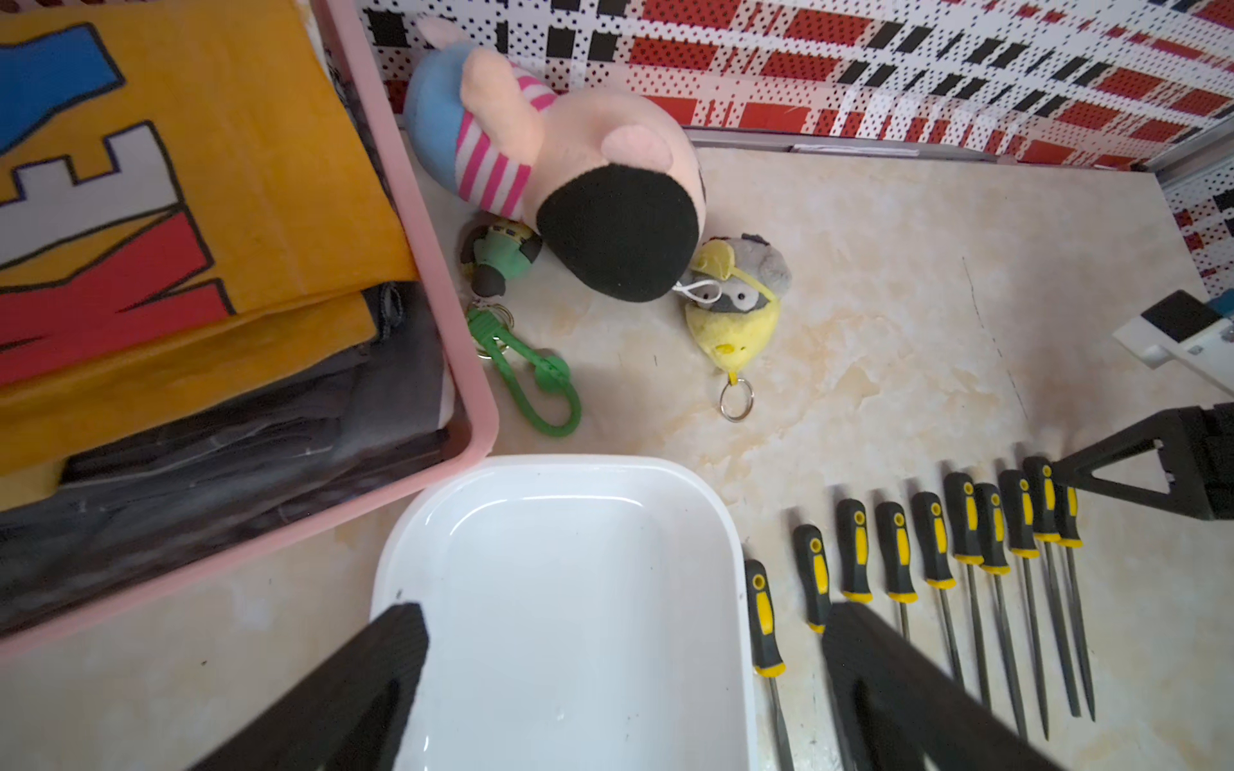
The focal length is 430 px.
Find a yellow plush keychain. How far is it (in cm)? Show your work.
Location: (734, 282)
Endpoints: (684, 309), (771, 336)
Size in pixels = √((771 − 684)² + (336 − 309)²) = 91 px
Actual size ≈ 5.8 cm
Depth = focal length × actual size / size in pixels = 430 × 5.8 / 91 = 27.4 cm
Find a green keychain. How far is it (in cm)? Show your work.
Location: (486, 327)
Endpoints: (503, 324), (572, 432)
Size in pixels = √((572 − 503)² + (432 − 324)²) = 128 px
Actual size ≈ 7.6 cm
Depth = focal length × actual size / size in pixels = 430 × 7.6 / 128 = 25.5 cm
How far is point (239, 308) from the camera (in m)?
0.155
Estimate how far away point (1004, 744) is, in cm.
5.9
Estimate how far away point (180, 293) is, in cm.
15.2
